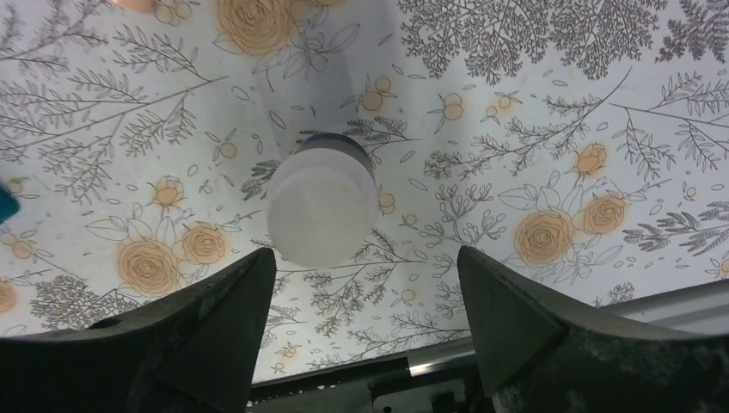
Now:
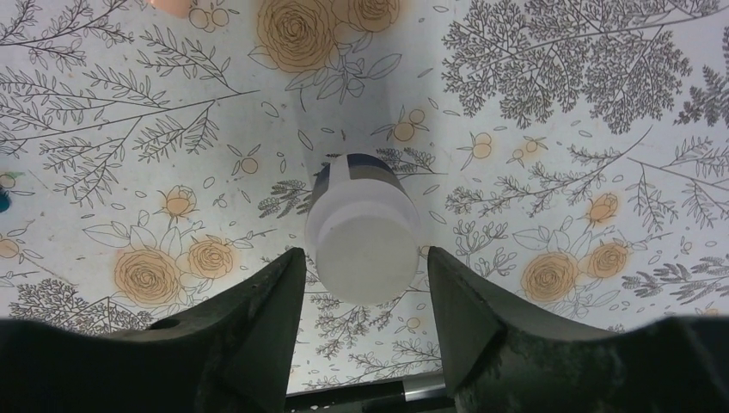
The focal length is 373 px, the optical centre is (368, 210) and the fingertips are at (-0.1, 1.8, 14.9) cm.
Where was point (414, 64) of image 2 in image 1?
[373, 32]
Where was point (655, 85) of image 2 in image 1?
[628, 23]
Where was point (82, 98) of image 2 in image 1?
[69, 102]
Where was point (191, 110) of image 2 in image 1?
[167, 102]
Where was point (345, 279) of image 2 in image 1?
[304, 251]
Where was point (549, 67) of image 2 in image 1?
[511, 18]
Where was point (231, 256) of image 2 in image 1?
[222, 241]
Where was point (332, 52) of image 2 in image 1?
[291, 30]
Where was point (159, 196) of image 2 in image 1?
[149, 188]
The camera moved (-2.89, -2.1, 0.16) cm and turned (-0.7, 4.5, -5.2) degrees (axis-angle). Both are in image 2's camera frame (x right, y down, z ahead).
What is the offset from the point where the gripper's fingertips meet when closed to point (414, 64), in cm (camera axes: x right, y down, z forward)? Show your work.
Match in image 1: (373, 32)
Lens distortion: small
Without the rotation = (373, 32) rotated by (0.7, -4.5, 5.2) degrees = (360, 26)
Shift in x = 360 − 414 = -54 px
Pixels from centre = 360 − 368 = -8 px
Depth = (focal length × move right − pixels from centre × move ahead) / shift = (373 × (-2.89) − (-8) × 0.16) / (-54) = (-1077.97 − (-1.28)) / (-54) = -1076.69 / (-54) = 19.9 cm
Right of the camera = (x − centre x) × depth / focal length = (414 − 368) × 19.9 / 373 = 2.5 cm
Down from the camera = (y − centre y) × depth / focal length = (64 − 210) × 19.9 / 373 = -7.8 cm
From the fingertips = (right, down, depth) − fingertips = (2.5, -7.8, 19.9) − (-0.1, 1.8, 14.9) = (2.6, -9.6, 5.0) cm
Between the fingers? no
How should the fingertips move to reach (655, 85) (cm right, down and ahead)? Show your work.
Match in image 1: (628, 23)
Lens distortion: small
Without the rotation = (628, 23) rotated by (0.7, -4.5, 5.2) degrees = (603, 49)
Shift in x = 603 − 655 = -52 px
Pixels from centre = 603 − 368 = 235 px
Depth = (focal length × move right − pixels from centre × move ahead) / shift = (373 × (-2.89) − 235 × 0.16) / (-52) = (-1077.97 − 37.6) / (-52) = -1115.57 / (-52) = 21.5 cm
Right of the camera ≈ 16.8 cm
Down from the camera ≈ -7.3 cm
From the fingertips = (right, down, depth) − fingertips = (16.8, -7.3, 21.5) − (-0.1, 1.8, 14.9) = (16.9, -9.1, 6.6) cm
Between the fingers? no
